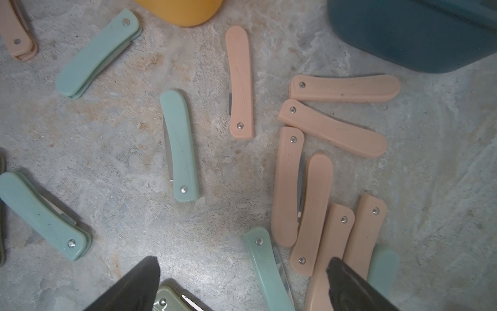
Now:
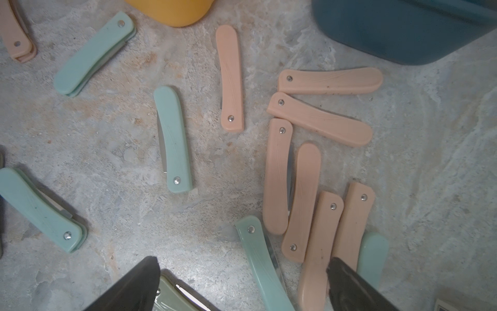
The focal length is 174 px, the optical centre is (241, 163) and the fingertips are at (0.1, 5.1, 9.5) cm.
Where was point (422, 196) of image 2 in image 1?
[435, 210]
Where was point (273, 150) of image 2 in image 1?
[284, 160]
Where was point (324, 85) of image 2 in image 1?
[338, 93]
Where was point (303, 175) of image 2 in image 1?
[314, 186]
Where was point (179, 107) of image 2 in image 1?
[186, 112]
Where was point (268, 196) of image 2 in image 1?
[277, 207]
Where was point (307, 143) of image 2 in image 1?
[319, 153]
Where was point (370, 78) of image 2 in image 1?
[386, 86]
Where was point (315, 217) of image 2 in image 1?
[325, 230]
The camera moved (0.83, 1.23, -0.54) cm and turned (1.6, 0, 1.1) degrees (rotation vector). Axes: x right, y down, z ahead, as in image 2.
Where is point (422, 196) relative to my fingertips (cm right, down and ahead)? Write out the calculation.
Match in image 1: (435, 210)
Lens distortion: small
Without the rotation = (435, 210) rotated by (-1.6, 0, -1.1) degrees = (437, 211)
Shift in x = 437 - 422 = 15 px
Pixels from centre = 437 - 241 = 196 px
Depth = (focal length * move right - pixels from centre * move ahead) / shift = (174 * 0.83 - 196 * (-0.54)) / 15 = (144.42 - (-105.84)) / 15 = 250.26 / 15 = 16.7 cm
Right of the camera ≈ 17.4 cm
Down from the camera ≈ 2.9 cm
From the fingertips = (right, down, depth) - fingertips = (17.4, 2.9, 16.7) - (0.1, 5.1, 9.5) = (17.3, -2.2, 7.2) cm
If I closed now, would that point be between the fingertips? no
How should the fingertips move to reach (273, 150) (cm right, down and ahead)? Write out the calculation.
Match in image 1: (284, 160)
Lens distortion: small
Without the rotation = (284, 160) rotated by (-1.6, 0, -1.1) degrees = (284, 164)
Shift in y = 164 - 150 = 14 px
Pixels from centre = 164 - 163 = 1 px
Depth = (focal length * move down - pixels from centre * move ahead) / shift = (174 * 1.23 - 1 * (-0.54)) / 14 = (214.02 - (-0.54)) / 14 = 214.56 / 14 = 15.3 cm
Right of the camera ≈ 2.9 cm
Down from the camera ≈ -1.0 cm
From the fingertips = (right, down, depth) - fingertips = (2.9, -1.0, 15.3) - (0.1, 5.1, 9.5) = (2.8, -6.1, 5.8) cm
If I closed now, would that point be between the fingertips? no
